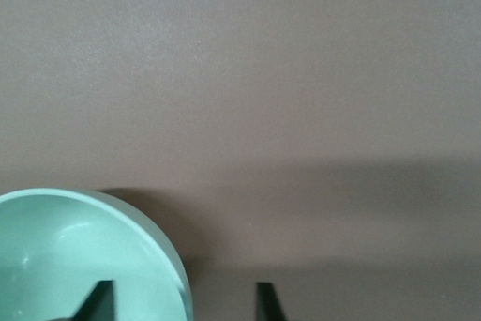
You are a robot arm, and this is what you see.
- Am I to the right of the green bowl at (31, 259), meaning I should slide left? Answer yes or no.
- Yes.
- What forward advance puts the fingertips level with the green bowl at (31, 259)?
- Estimated 5.0 cm.
